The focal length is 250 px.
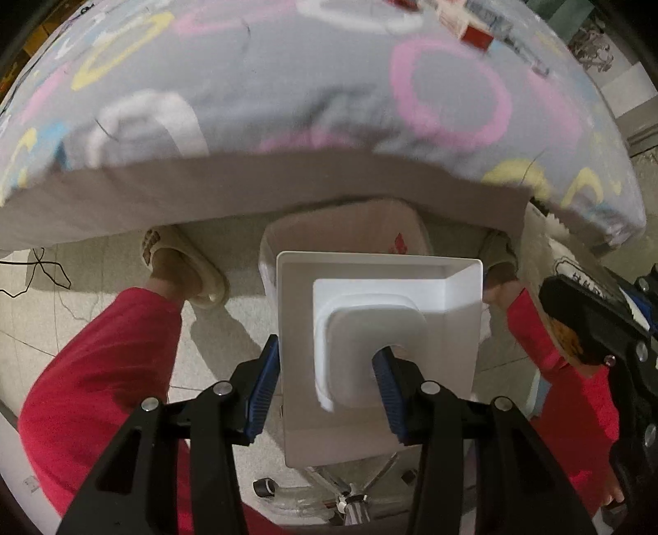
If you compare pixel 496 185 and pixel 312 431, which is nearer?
pixel 312 431

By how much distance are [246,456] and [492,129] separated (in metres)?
0.737

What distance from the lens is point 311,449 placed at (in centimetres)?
11.2

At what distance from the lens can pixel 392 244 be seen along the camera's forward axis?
1.393 feet

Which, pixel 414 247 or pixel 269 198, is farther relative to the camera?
pixel 414 247

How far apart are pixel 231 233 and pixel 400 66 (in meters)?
0.491

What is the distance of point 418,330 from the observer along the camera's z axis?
12.6 cm

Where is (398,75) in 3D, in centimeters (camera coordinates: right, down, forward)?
(4.3, -12.1, 11.2)

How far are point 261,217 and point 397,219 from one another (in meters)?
0.307

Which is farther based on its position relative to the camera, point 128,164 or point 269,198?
point 269,198

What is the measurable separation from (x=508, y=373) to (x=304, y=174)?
824 mm

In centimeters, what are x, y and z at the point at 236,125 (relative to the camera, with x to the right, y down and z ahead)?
(-4.8, -8.1, 11.1)

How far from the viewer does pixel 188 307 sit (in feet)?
1.672

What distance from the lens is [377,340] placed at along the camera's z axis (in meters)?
0.120

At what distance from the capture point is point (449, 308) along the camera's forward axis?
0.435 ft

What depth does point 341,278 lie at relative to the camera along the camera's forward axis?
123 mm

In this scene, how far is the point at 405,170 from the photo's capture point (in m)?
0.170
